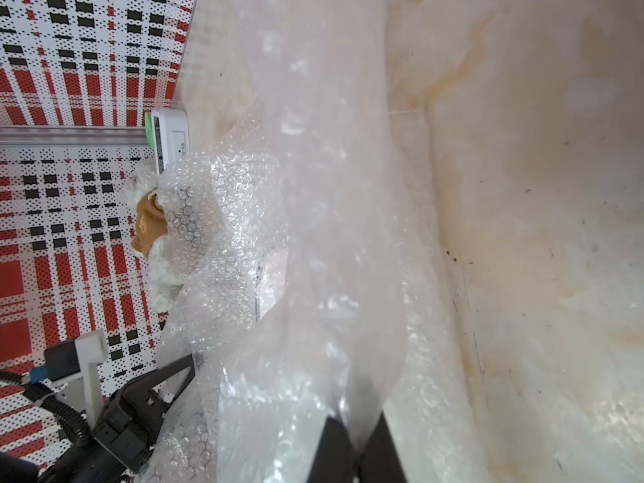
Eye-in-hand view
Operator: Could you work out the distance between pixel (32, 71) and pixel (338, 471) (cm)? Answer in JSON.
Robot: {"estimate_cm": 83.8}
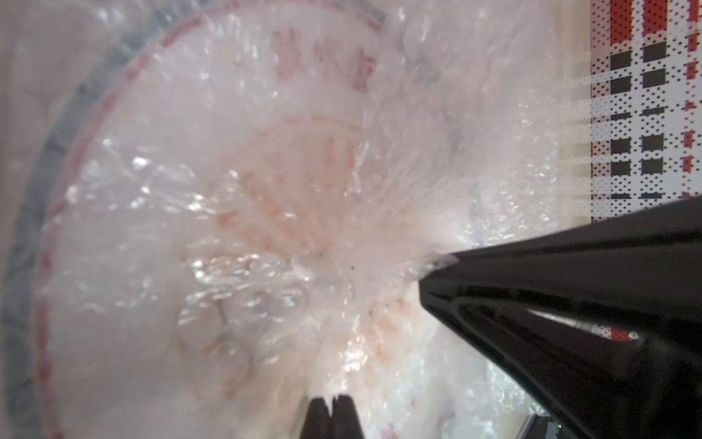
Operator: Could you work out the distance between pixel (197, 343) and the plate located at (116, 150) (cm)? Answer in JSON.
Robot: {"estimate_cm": 5.3}
